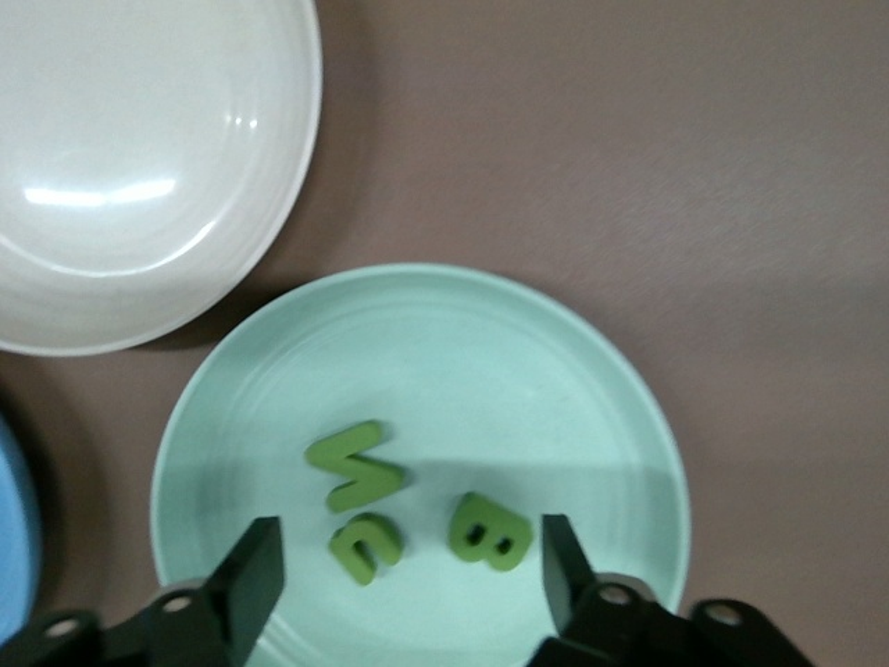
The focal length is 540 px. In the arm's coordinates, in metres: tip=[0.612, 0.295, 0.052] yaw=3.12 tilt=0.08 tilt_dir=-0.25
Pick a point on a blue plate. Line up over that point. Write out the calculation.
Blue plate: at (22, 575)
Where the gripper would land: (429, 474)
Error right in the image ~ -0.159 m
Error up in the image ~ -0.036 m
Image right, in the arm's axes = (cos(yaw), sin(yaw)) = (cos(3.12), sin(3.12)) = (-1.000, 0.022)
Image up, in the arm's axes = (-sin(yaw), cos(yaw)) = (-0.022, -1.000)
Move = error right * image right + error up * image up = -0.159 * (-1.000, 0.022) + (-0.036) * (-0.022, -1.000) = (0.160, 0.033) m
Goal = tip + move = (0.612, 0.295) + (0.160, 0.033) = (0.772, 0.328) m
Length of the move = sqrt(0.160**2 + 0.033**2) = 0.163 m
Lined up before the move (within 0.02 m)? 0.163 >= 0.02, so no
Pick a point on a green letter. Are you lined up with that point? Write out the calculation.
Green letter: at (492, 534)
Where the gripper would land: (429, 474)
Error right in the image ~ 0.024 m
Error up in the image ~ -0.020 m
Image right, in the arm's axes = (cos(yaw), sin(yaw)) = (cos(3.12), sin(3.12)) = (-1.000, 0.022)
Image up, in the arm's axes = (-sin(yaw), cos(yaw)) = (-0.022, -1.000)
Move = error right * image right + error up * image up = 0.024 * (-1.000, 0.022) + (-0.020) * (-0.022, -1.000) = (-0.024, 0.021) m
Goal = tip + move = (0.612, 0.295) + (-0.024, 0.021) = (0.588, 0.316) m
Length of the move = sqrt((-0.024)**2 + 0.021**2) = 0.032 m
Lined up (within 0.02 m)? 0.032 >= 0.02, so no
